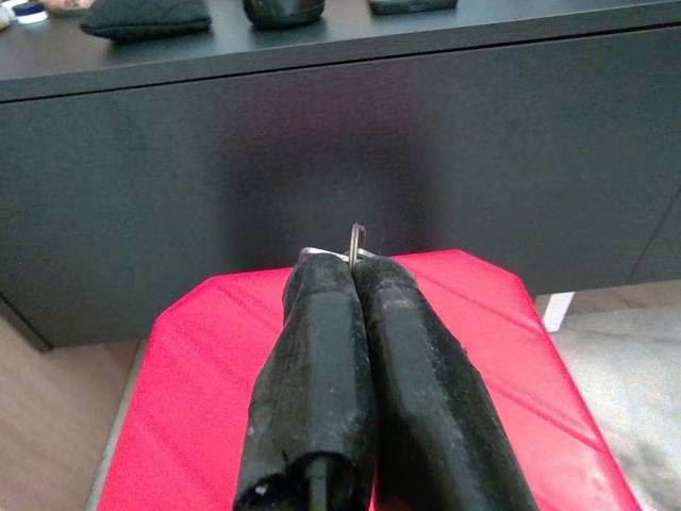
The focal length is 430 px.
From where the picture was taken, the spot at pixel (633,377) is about 67 cm away.
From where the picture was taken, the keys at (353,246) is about 11 cm away.
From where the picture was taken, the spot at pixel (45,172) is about 37 cm away.
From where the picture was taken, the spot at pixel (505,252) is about 46 cm away.
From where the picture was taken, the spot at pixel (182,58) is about 31 cm away.
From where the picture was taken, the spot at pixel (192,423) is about 22 cm away.
